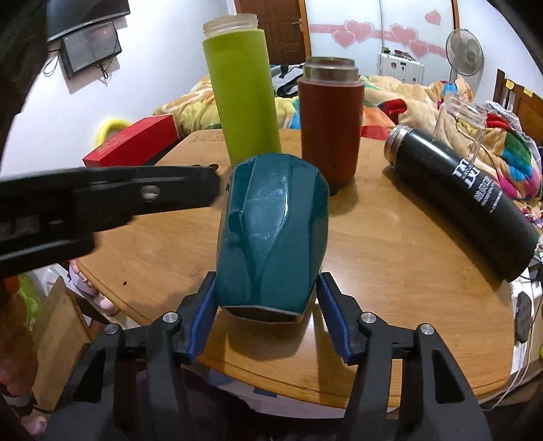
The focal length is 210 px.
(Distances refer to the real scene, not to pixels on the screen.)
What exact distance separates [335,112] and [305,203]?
0.322 ft

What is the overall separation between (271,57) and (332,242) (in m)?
2.90

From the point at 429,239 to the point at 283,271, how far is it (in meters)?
0.16

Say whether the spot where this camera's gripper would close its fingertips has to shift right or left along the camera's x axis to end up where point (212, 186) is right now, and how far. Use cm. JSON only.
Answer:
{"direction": "left", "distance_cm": 2.4}

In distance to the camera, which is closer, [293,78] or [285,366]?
[285,366]

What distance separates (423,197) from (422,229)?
0.05 meters

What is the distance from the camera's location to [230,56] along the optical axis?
0.456 feet

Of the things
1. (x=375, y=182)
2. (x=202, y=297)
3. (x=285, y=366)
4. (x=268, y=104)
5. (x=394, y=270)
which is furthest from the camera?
(x=375, y=182)

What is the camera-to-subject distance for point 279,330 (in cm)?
12.7

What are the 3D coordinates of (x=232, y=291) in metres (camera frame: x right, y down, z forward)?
(-0.016, 0.031, 0.093)

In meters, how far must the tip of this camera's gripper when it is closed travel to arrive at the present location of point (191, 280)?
0.07

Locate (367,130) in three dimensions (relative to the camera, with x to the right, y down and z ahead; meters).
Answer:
(0.242, -0.227, 0.425)

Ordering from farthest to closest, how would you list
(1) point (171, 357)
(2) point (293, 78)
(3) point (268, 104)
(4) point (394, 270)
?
(2) point (293, 78), (3) point (268, 104), (4) point (394, 270), (1) point (171, 357)

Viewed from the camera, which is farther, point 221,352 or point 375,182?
point 375,182

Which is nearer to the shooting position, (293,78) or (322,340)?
(322,340)

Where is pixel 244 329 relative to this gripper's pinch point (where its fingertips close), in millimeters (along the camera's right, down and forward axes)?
(-16, 35, 0)

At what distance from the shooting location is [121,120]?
100.2 centimetres

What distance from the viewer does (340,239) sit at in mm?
168

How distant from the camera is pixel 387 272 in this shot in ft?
0.46

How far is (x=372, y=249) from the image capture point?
157 mm

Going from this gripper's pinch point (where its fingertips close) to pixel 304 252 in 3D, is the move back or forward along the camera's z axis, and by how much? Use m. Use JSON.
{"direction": "back", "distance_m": 0.034}

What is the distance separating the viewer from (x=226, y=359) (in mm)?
117

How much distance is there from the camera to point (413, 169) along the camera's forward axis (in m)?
0.17

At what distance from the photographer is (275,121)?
208mm

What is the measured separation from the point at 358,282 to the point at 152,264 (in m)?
0.18

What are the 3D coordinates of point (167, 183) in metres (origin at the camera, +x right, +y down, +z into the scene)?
(-0.035, -0.015, 0.068)
